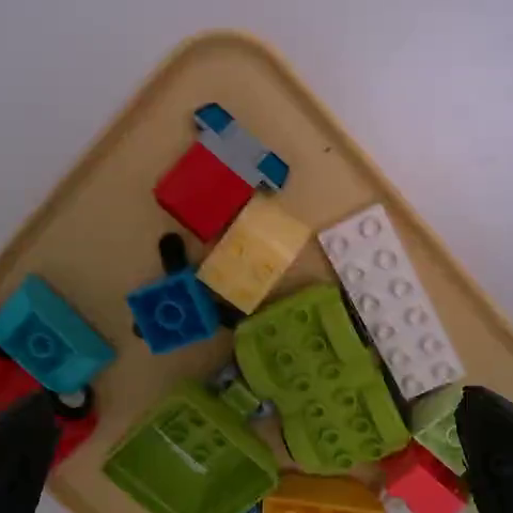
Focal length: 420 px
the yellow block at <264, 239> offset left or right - right by 0.3cm
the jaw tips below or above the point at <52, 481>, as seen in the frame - above
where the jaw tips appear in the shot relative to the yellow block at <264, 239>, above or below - below
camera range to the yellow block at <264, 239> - 18.7cm
